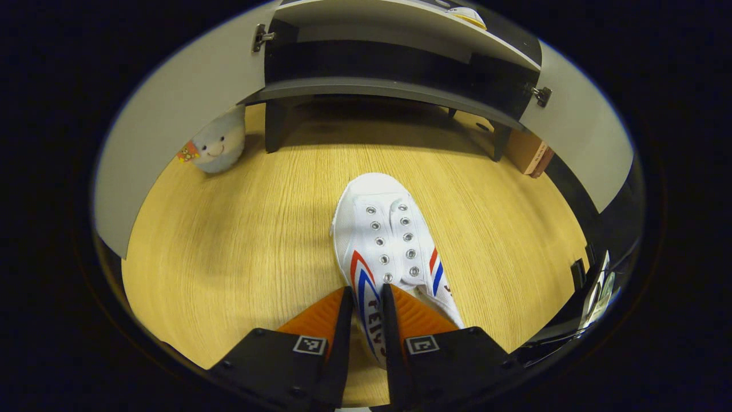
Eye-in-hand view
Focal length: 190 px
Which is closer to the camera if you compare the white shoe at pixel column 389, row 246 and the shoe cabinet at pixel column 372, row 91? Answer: the white shoe
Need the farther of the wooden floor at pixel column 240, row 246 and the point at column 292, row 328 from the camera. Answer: the wooden floor at pixel column 240, row 246
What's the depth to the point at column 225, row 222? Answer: 7.0 inches
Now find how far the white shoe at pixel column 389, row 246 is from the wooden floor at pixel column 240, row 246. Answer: 6.3 inches
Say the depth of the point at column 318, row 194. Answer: 8.5 inches
